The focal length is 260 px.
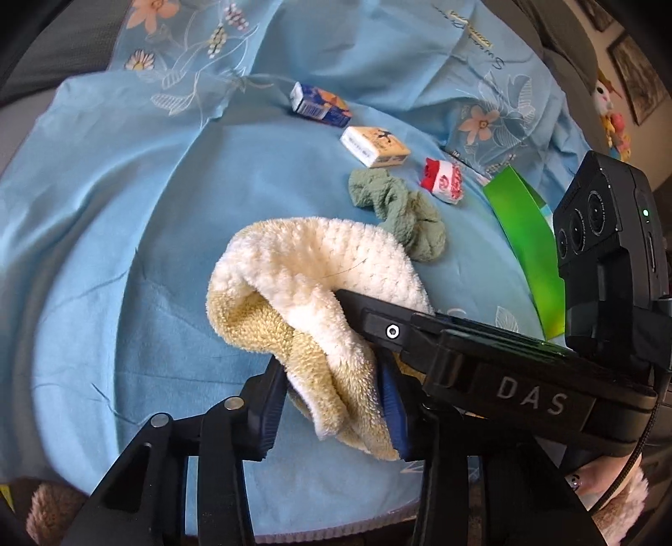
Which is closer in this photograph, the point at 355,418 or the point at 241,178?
the point at 355,418

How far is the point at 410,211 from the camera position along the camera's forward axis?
7.29 inches

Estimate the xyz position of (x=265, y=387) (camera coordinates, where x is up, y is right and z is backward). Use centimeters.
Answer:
(-3.5, -2.3, -8.2)

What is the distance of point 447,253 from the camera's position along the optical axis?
0.773ft

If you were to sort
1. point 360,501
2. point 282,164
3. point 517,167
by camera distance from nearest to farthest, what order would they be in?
point 360,501 → point 282,164 → point 517,167

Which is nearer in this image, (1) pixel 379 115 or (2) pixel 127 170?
(2) pixel 127 170

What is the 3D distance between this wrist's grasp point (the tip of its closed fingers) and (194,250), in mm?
101

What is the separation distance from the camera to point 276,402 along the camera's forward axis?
3.22 inches

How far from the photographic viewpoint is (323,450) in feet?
0.39

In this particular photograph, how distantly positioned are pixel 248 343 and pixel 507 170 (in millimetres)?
438

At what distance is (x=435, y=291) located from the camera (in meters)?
0.20

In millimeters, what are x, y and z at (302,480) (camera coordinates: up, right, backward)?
(-101, -16, -107)

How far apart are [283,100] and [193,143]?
0.15 meters

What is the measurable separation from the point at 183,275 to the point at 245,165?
0.11m

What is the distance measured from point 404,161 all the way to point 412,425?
0.32 m

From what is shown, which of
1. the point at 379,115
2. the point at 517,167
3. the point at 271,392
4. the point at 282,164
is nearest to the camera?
the point at 271,392

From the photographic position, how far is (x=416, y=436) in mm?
63

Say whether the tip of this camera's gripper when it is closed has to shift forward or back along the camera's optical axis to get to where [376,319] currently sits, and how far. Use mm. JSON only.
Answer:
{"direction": "back", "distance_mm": 35}

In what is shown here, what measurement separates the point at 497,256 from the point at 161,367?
0.36 meters

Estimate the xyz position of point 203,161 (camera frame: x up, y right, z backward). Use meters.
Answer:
(0.102, -0.106, -0.174)

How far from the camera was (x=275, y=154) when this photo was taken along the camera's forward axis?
211 millimetres

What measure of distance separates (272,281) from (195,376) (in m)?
0.07

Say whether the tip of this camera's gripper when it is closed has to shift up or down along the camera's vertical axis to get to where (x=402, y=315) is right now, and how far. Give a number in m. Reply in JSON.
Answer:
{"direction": "up", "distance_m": 0.024}

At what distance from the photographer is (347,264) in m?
0.12

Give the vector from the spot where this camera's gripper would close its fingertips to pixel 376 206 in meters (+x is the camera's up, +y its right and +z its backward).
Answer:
(0.100, 0.035, -0.069)

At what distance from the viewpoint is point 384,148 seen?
24.9 cm
